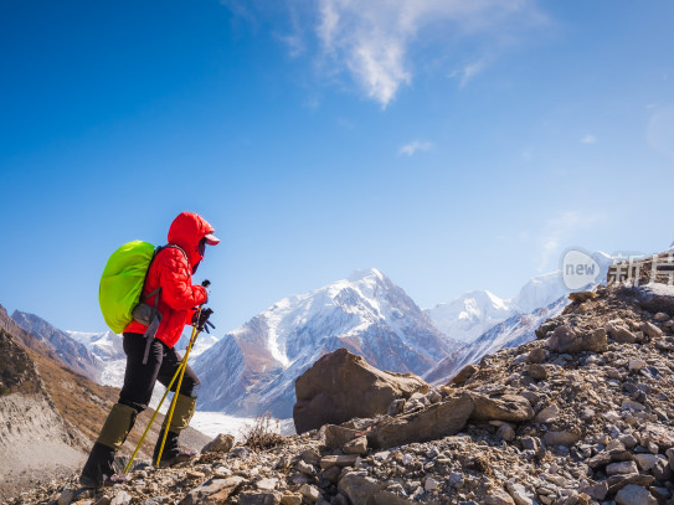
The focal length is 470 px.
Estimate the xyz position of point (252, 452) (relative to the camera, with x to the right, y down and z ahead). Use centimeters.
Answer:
(-126, 300, 691)

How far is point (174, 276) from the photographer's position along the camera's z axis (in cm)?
650

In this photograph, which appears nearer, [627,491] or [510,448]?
[627,491]

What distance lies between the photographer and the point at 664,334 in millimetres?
8825

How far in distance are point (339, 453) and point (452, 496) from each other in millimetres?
1720

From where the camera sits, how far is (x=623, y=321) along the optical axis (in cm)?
900

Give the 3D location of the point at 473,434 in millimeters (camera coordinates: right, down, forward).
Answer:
(1737, 2335, 5877)

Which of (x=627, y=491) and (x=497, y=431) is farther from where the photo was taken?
(x=497, y=431)

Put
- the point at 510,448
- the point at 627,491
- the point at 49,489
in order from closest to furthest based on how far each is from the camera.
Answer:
1. the point at 627,491
2. the point at 510,448
3. the point at 49,489

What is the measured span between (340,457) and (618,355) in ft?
17.4

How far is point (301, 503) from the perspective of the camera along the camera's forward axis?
15.4 ft

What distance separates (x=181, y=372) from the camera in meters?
7.33

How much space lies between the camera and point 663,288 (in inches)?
411

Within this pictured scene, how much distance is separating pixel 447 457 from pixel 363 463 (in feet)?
3.18

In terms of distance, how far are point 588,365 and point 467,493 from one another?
418 cm

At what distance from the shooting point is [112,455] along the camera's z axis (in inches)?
236

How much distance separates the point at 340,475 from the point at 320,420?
17.8 ft

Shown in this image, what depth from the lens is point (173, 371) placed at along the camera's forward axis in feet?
23.7

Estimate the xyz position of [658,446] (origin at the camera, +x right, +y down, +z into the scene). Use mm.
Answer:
(3765, 2279, 5384)

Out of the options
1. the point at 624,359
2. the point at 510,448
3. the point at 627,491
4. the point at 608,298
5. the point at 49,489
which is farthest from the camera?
the point at 608,298

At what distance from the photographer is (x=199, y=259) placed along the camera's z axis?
24.3 ft

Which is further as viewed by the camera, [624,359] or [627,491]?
[624,359]

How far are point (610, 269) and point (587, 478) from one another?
31.4 feet
